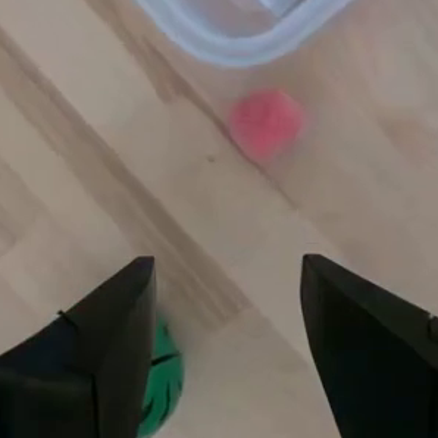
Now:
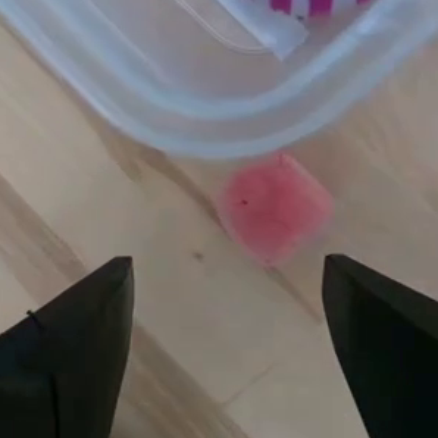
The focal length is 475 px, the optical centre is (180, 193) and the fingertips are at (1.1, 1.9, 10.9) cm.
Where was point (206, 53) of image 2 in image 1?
[224, 12]
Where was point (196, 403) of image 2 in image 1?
[208, 273]
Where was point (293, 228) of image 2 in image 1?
[279, 139]
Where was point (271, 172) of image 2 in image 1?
[266, 98]
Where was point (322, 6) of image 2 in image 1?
out of view
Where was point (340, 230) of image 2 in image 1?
[311, 137]
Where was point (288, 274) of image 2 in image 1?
[275, 173]
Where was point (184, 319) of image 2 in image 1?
[199, 209]
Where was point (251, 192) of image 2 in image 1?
[251, 110]
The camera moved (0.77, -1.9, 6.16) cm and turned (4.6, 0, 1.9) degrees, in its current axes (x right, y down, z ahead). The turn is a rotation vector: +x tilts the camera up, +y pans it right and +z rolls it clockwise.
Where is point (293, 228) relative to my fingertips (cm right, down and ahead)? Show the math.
Same point in image 1: (279, 139)
Lens distortion: small
Without the rotation = (279, 139) rotated by (-4.6, 0, -1.9) degrees = (277, 174)
Disparity in y = 174 - 228 = -54 px
Pixels from centre = 174 - 193 = -19 px
Depth = (focal length * move down - pixels from centre * move ahead) / disparity = (475 * (-1.9) - (-19) * 6.16) / (-54) = (-902.5 - (-117.04)) / (-54) = -785.46 / (-54) = 14.5 cm
Right of the camera = (x - centre x) * depth / focal length = (293 - 180) * 14.5 / 475 = 3.4 cm
Down from the camera = (y - centre y) * depth / focal length = (228 - 193) * 14.5 / 475 = 1.1 cm
Offset = (right, down, depth) - fingertips = (3.4, 1.1, 14.5) - (1.1, 1.9, 10.9) = (2.3, -0.8, 3.6) cm
Between the fingers? no
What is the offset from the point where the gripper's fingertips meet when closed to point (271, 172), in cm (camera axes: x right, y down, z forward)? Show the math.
Same point in image 1: (266, 98)
Lens distortion: small
Without the rotation = (266, 98) rotated by (-4.6, 0, -1.9) degrees = (262, 134)
Disparity in y = 134 - 172 = -38 px
Pixels from centre = 134 - 193 = -59 px
Depth = (focal length * move down - pixels from centre * move ahead) / disparity = (475 * (-1.9) - (-59) * 6.16) / (-38) = (-902.5 - (-363.44)) / (-38) = -539.06 / (-38) = 14.2 cm
Right of the camera = (x - centre x) * depth / focal length = (271 - 180) * 14.2 / 475 = 2.7 cm
Down from the camera = (y - centre y) * depth / focal length = (172 - 193) * 14.2 / 475 = -0.6 cm
Offset = (right, down, depth) - fingertips = (2.7, -0.6, 14.2) - (1.1, 1.9, 10.9) = (1.6, -2.5, 3.3) cm
Between the fingers? no
